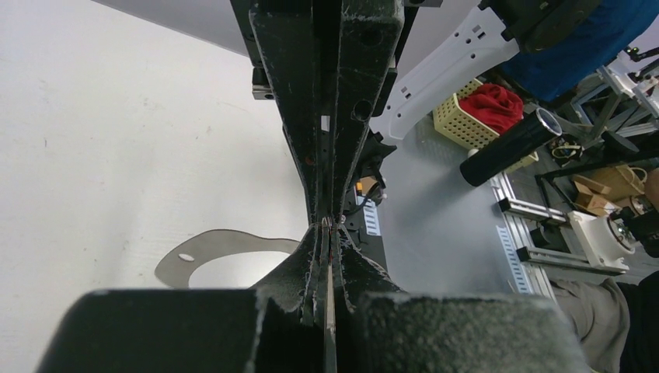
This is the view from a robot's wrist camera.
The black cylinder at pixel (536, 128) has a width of 7 centimetres.
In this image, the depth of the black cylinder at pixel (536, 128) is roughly 66 centimetres.
